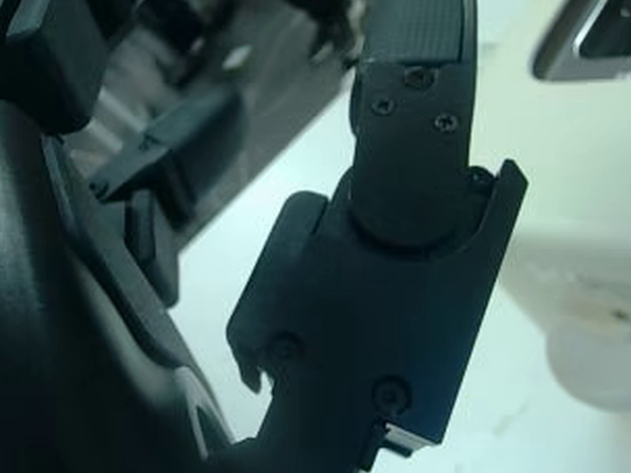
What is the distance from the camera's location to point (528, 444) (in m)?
0.259

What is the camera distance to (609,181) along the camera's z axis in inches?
5.44

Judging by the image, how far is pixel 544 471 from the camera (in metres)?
0.249

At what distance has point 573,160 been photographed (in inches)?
5.77

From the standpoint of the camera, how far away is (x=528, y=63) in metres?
0.174

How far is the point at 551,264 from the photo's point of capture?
14.8 centimetres

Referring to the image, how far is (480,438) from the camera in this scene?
0.272 metres
